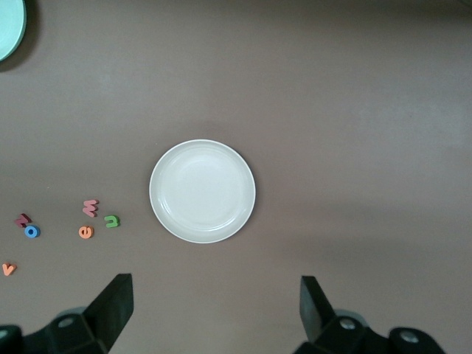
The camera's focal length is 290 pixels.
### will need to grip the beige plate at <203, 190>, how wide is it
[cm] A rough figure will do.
approx. 20 cm

